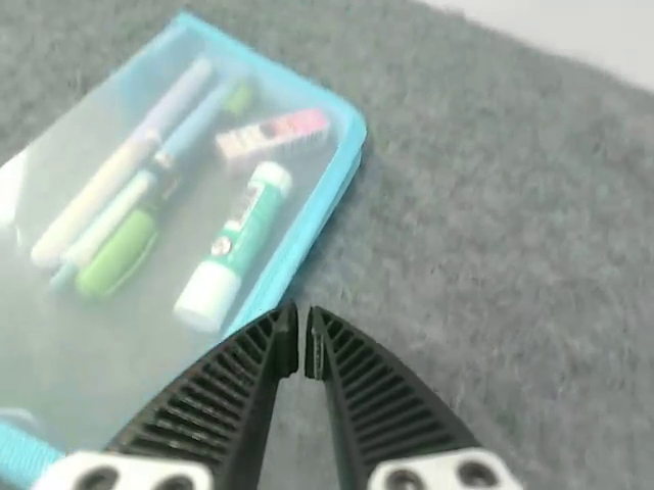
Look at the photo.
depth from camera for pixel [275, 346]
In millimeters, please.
118
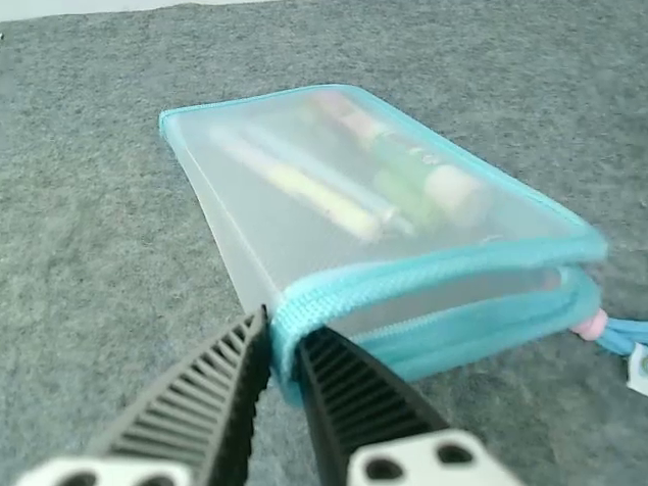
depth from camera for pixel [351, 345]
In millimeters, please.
111
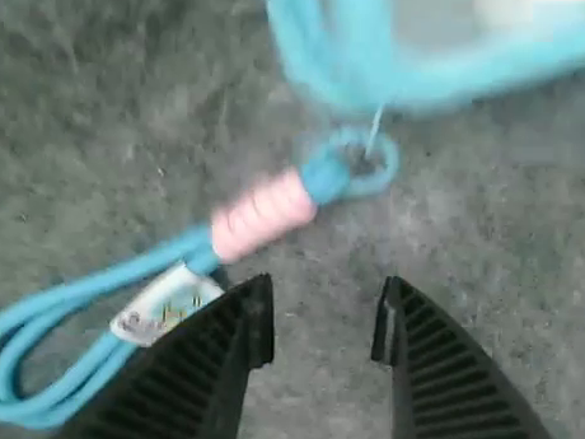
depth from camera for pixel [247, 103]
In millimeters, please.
180
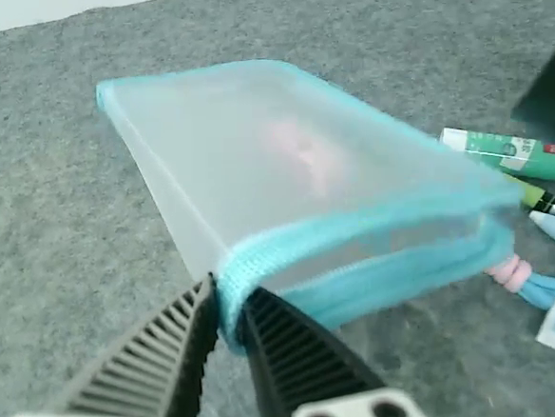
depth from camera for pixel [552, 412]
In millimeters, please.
160
